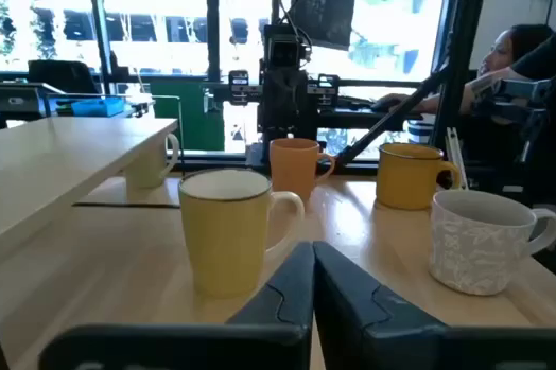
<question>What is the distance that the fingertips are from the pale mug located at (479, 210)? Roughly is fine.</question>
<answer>0.40 m</answer>
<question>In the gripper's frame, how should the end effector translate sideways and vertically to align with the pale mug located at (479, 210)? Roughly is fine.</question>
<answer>right by 0.24 m and down by 0.11 m</answer>
